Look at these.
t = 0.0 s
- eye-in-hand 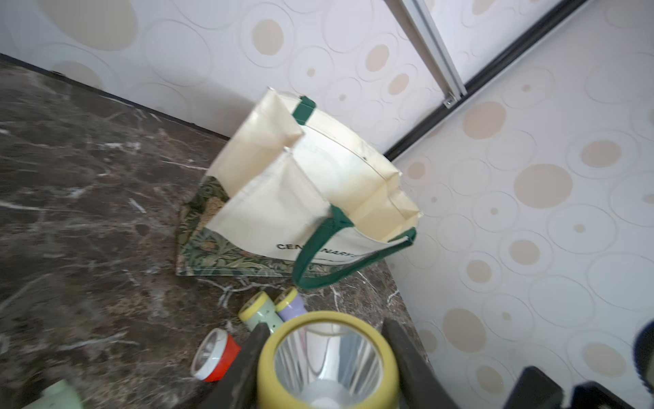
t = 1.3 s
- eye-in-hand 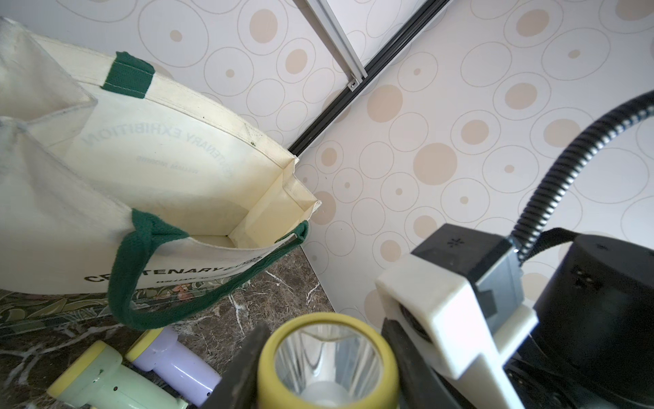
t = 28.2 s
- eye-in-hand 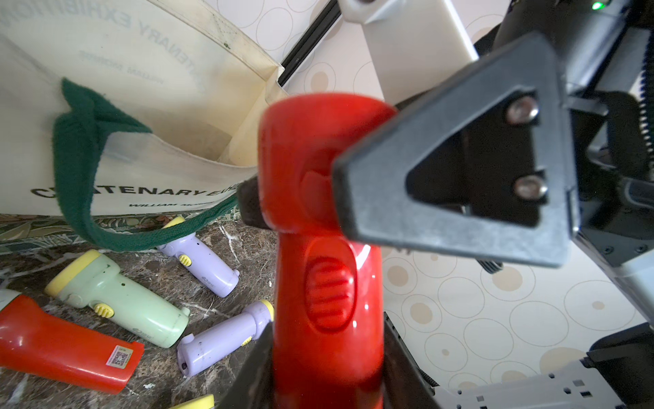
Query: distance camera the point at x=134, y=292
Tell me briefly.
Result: Roughly 235 mm from the viewpoint.
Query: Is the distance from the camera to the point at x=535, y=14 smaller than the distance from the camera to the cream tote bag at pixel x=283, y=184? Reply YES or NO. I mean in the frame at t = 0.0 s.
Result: NO
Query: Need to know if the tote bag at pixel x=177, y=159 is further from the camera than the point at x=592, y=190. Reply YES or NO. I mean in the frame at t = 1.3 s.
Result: NO
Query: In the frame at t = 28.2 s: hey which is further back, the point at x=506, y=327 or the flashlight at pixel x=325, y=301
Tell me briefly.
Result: The point at x=506, y=327 sits farther back.
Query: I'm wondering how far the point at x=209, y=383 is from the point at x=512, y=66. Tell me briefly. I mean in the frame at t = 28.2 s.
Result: I'd say 369 mm.
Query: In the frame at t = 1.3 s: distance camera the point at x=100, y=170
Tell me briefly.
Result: Somewhere near 276 mm.
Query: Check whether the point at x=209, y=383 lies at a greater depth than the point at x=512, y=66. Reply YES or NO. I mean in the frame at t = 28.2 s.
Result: YES
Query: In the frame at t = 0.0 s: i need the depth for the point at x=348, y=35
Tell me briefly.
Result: That's 465 mm.
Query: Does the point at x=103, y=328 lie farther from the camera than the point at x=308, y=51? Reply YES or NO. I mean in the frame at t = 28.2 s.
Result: NO
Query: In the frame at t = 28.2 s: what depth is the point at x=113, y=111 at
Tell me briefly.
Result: Roughly 113 mm from the viewpoint.
